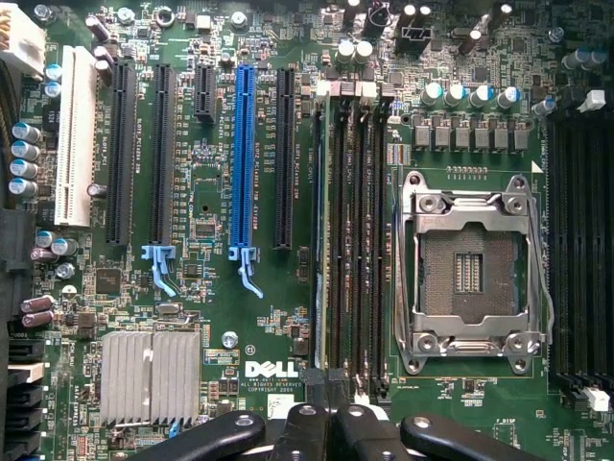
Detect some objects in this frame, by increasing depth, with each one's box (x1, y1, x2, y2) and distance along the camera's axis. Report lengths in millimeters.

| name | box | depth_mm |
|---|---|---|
| cylindrical capacitor | [22, 310, 54, 328] | 177 |
| white plastic connector | [0, 3, 46, 78] | 177 |
| cylindrical capacitor | [51, 237, 79, 256] | 181 |
| cylindrical capacitor | [9, 178, 37, 198] | 181 |
| white PCI slot | [55, 46, 97, 227] | 181 |
| cylindrical capacitor | [10, 158, 38, 180] | 182 |
| cylindrical capacitor | [12, 140, 40, 161] | 182 |
| blue PCIe slot | [228, 65, 263, 299] | 183 |
| cylindrical capacitor | [20, 295, 55, 313] | 183 |
| cylindrical capacitor | [12, 122, 41, 144] | 183 |
| cylindrical capacitor | [85, 15, 110, 42] | 184 |
| black PCIe slot | [106, 62, 136, 245] | 185 |
| cylindrical capacitor | [55, 262, 75, 280] | 186 |
| black PCIe slot | [149, 64, 177, 245] | 188 |
| black PCIe slot | [273, 69, 295, 250] | 190 |
| cylindrical capacitor | [354, 40, 373, 64] | 191 |
| cylindrical capacitor | [458, 30, 482, 55] | 192 |
| cylindrical capacitor | [420, 83, 442, 106] | 193 |
| cylindrical capacitor | [443, 84, 465, 107] | 193 |
| cylindrical capacitor | [561, 48, 591, 70] | 196 |

